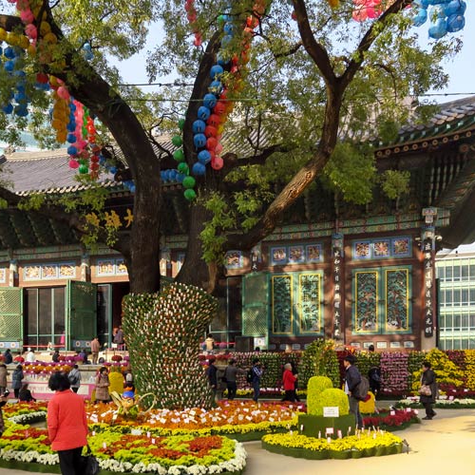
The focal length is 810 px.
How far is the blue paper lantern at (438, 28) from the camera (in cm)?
1153.9
